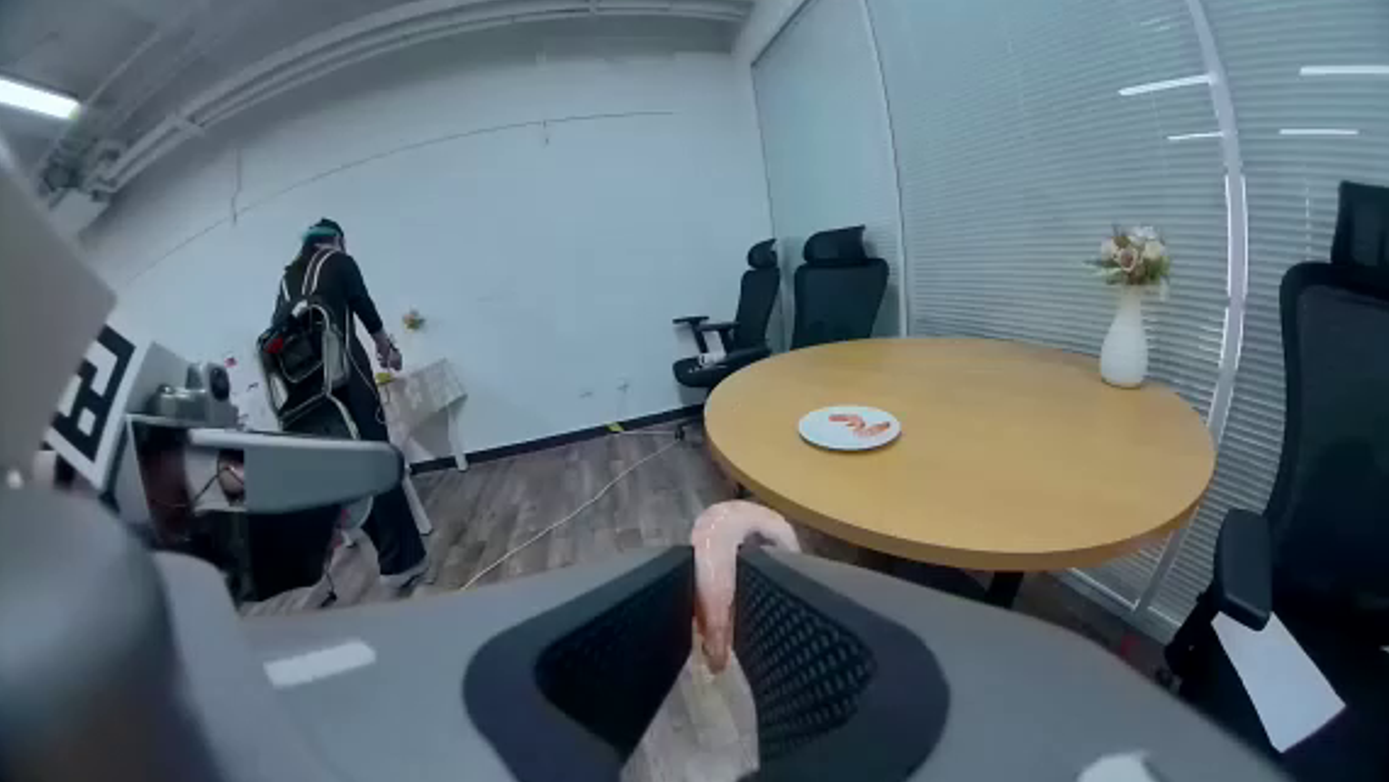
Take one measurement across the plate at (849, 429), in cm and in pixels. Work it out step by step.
Real size ≈ 15.2 cm
Edges: (798, 428), (900, 428)
Size in pixels = 900 − 798 = 102 px
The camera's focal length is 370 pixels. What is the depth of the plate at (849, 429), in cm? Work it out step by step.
Distance = focal length × real size ÷ size in pixels = 370 × 15.2 ÷ 102 = 55.1 cm
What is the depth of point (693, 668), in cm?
80.1
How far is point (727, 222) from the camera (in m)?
2.29
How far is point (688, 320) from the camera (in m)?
2.32
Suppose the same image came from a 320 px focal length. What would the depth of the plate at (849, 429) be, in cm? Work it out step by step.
Distance = focal length × real size ÷ size in pixels = 320 × 15.2 ÷ 102 = 47.7 cm
